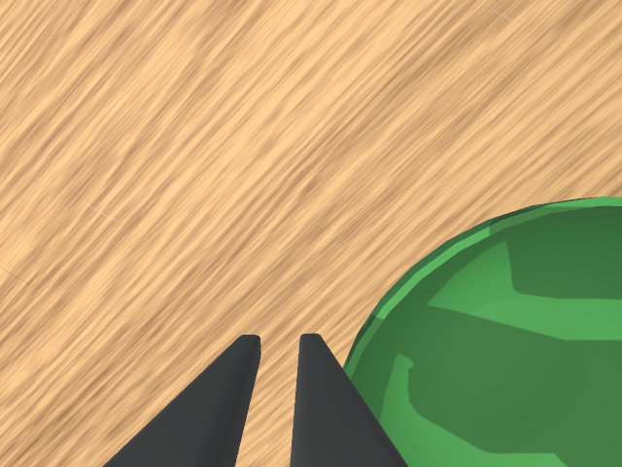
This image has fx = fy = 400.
> The bowl seen at column 504, row 343 is how far from the surface at column 249, row 30? Answer in centimetres.
around 19.3 centimeters
> The surface at column 503, row 53 is how far from the surface at column 108, row 53? Answer in centimetres.
around 17.7 centimeters
> The surface at column 495, row 117 is how far from the surface at column 409, row 218? Answer in centimetres.
around 6.0 centimeters
